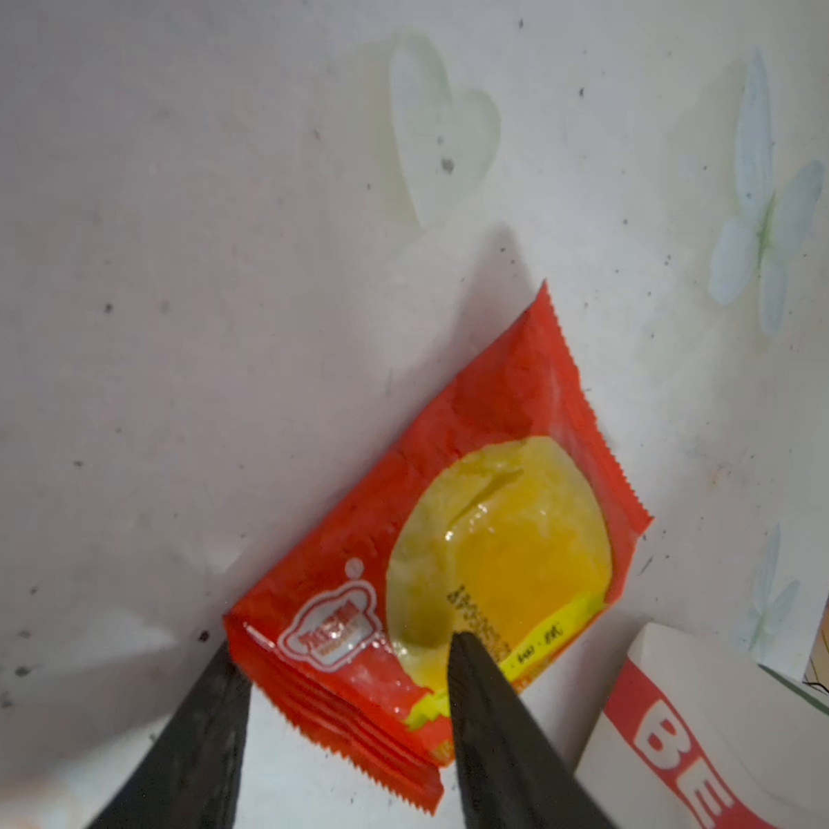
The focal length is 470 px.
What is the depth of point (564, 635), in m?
0.115
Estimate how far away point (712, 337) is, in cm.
19.2
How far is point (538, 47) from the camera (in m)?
0.114
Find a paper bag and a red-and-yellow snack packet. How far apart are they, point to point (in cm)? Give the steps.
Paper bag: pixel (711, 754), depth ≈ 14.6 cm
Red-and-yellow snack packet: pixel (481, 517), depth ≈ 9.8 cm
Offset across the image ≈ 11.8 cm
Depth offset = 14.6 - 9.8 = 4.8 cm
Straight-line distance = √(offset across the image² + depth offset²) = √(11.8² + 4.8²) = 12.7 cm
